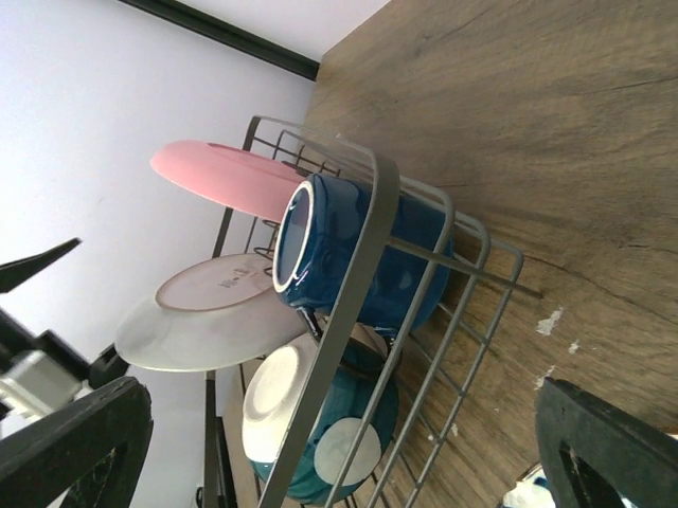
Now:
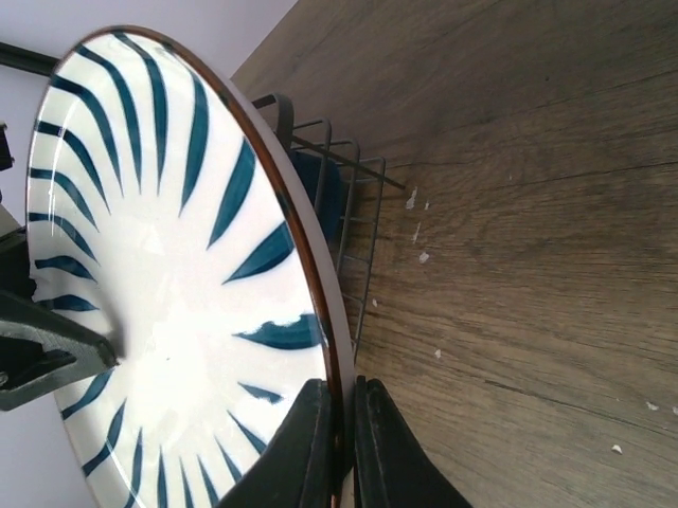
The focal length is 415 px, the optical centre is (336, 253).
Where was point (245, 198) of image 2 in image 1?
out of view
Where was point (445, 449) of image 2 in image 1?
out of view
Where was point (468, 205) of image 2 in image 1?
[657, 397]
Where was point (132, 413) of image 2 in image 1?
out of view
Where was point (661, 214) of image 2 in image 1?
out of view
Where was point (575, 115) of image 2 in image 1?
out of view
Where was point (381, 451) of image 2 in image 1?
on the gripper
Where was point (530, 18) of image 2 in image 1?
out of view
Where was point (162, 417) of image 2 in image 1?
out of view
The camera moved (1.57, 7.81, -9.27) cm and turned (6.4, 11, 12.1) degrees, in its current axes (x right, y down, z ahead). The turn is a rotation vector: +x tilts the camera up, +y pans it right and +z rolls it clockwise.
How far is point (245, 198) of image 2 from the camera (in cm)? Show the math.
Match in image 1: out of view, so can't triangulate
Estimated depth ≈ 11.3 cm
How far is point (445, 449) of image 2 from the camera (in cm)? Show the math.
Match in image 1: out of view, so can't triangulate
Estimated depth ≈ 25.7 cm
